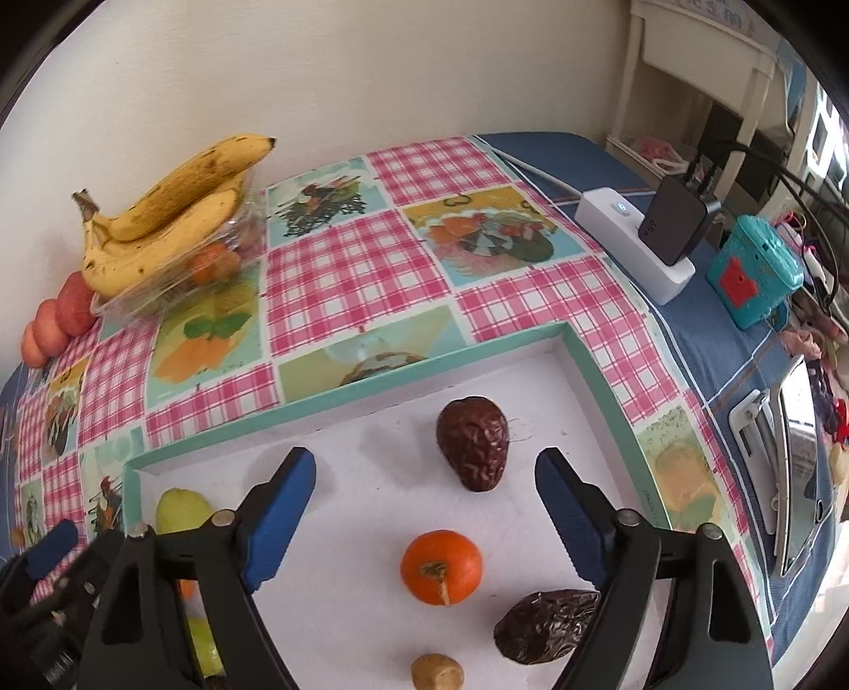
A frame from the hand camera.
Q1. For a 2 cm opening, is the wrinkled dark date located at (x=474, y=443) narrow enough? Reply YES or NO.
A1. NO.

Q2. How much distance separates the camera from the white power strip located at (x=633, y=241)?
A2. 20.4 cm.

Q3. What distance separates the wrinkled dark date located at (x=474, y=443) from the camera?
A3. 13.9 cm.

